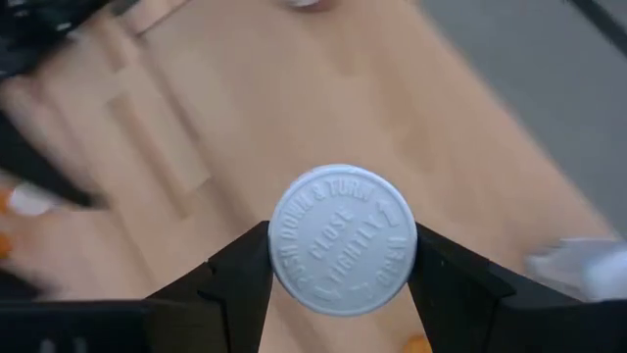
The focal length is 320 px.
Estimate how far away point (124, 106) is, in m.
0.435
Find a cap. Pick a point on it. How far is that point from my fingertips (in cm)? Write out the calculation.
Where the fingertips would meet: pixel (340, 232), depth: about 10.9 cm
Cap: pixel (342, 238), depth: about 9.1 cm
Forward = object depth - fingertip depth = 9.1 - 10.9 = -1.8 cm
Right of the fingertips: about -0.1 cm
Down from the fingertips: about -0.1 cm
Straight-line distance = sqrt(forward^2 + right^2 + down^2) = sqrt((-1.8)^2 + (-0.1)^2 + (-0.1)^2) = 1.8 cm
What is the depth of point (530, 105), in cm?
110.7
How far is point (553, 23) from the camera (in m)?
1.137
